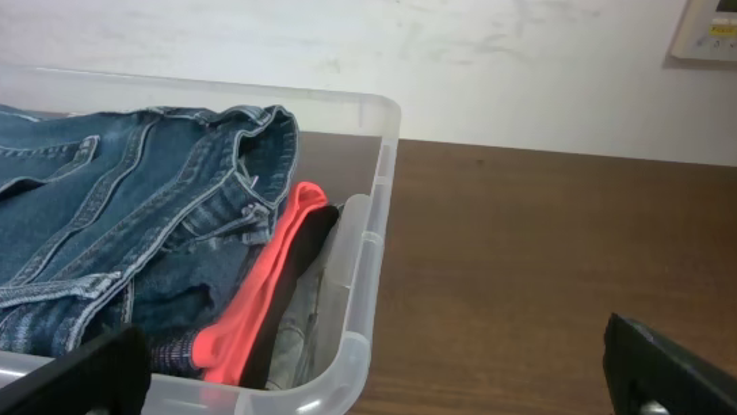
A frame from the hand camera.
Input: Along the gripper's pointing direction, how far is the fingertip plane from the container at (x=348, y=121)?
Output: About 27.3 centimeters along the axis.
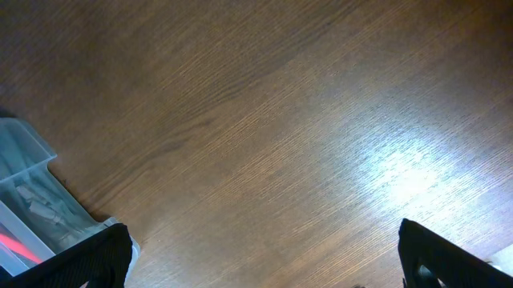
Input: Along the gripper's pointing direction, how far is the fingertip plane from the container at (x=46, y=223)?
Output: About 18.1 centimeters along the axis.
